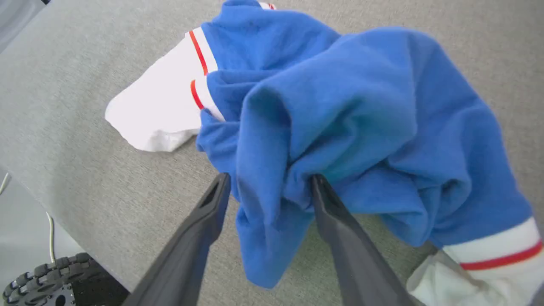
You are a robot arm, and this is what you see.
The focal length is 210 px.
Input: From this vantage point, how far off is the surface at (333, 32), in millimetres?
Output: 169 millimetres
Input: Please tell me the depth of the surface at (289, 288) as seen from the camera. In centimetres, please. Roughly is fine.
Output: 15 centimetres
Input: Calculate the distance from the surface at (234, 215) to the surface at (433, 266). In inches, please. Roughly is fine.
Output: 6 inches
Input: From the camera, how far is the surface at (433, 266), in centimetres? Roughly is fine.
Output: 13 centimetres
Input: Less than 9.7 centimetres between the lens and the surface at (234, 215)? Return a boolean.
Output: False
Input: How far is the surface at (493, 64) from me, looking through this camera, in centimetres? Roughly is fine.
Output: 17 centimetres
